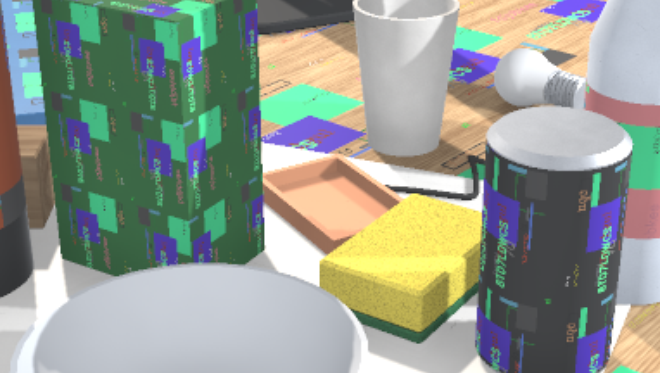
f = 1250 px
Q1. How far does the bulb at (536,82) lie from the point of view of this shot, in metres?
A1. From the viewpoint of this photo, the bulb at (536,82) is 0.890 metres away.

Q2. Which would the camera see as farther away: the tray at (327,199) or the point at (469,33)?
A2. For the tray at (327,199) versus the point at (469,33), the deeper object is the point at (469,33).

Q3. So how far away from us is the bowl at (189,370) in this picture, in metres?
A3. The photo places the bowl at (189,370) at a depth of 0.607 metres.

